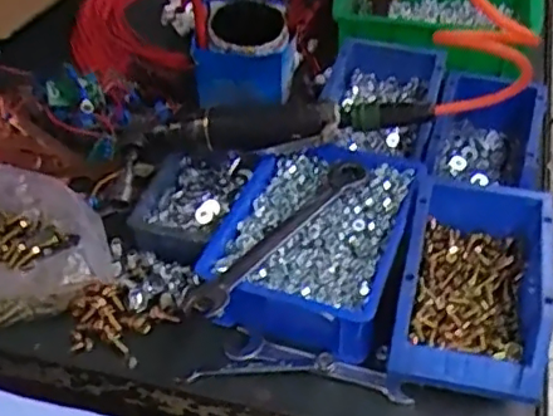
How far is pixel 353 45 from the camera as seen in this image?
755 mm

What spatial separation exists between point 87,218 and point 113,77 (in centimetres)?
20.8

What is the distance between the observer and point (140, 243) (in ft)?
2.014

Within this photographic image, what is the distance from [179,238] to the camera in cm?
60.4

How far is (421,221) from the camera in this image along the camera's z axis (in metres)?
0.590

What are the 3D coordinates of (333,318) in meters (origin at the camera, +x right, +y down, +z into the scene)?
(0.043, 0.083, 0.533)

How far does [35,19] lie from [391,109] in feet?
1.323

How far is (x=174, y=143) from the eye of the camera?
0.671m

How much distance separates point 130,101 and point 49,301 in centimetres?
24.6

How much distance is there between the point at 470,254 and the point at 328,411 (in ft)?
0.619

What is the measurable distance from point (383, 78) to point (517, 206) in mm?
240

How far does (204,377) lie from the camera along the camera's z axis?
1.836ft

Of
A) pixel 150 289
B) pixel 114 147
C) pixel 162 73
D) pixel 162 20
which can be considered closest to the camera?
pixel 150 289

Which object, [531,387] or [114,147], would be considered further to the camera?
[114,147]

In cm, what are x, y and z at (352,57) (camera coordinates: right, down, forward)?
(8.0, -15.8, 75.5)

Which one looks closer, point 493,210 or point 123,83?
point 493,210

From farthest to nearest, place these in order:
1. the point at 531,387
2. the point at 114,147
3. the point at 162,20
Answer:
the point at 162,20 > the point at 114,147 > the point at 531,387

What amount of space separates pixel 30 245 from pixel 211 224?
0.522 feet

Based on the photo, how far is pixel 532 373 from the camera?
0.508m

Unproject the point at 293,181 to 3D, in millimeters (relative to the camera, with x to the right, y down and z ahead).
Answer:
(15, -24, 649)

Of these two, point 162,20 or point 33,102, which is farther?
point 162,20

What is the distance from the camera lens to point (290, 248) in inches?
23.07

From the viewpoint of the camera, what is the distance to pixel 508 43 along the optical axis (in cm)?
57.6
